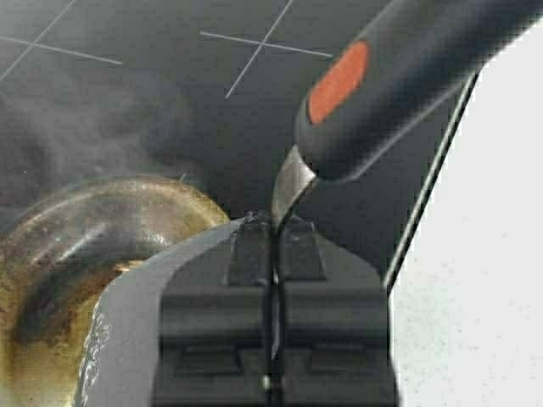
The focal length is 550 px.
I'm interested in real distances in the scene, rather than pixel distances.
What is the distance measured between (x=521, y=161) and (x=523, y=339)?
126mm

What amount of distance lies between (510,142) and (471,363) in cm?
16.3

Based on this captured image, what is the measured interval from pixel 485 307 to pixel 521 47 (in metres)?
0.22

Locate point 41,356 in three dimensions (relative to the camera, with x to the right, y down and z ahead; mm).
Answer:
(-167, 109, 355)

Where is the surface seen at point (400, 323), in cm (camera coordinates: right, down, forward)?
(6.5, 8.3, 33.8)

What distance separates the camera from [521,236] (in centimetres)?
35.8

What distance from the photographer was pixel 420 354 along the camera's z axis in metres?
0.33

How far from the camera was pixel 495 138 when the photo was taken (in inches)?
15.66

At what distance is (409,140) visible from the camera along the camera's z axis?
0.41 meters

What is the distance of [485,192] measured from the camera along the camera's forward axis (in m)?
0.38

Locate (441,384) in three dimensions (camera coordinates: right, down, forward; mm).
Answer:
(87, 115, 319)

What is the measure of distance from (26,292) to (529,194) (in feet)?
1.15

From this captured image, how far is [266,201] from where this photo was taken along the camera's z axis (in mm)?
395

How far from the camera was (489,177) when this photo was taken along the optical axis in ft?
1.26

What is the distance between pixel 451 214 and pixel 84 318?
26.1 cm

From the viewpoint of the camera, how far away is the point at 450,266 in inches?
13.92

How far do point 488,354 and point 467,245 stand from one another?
7.1 cm

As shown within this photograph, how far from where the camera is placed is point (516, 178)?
14.89 inches
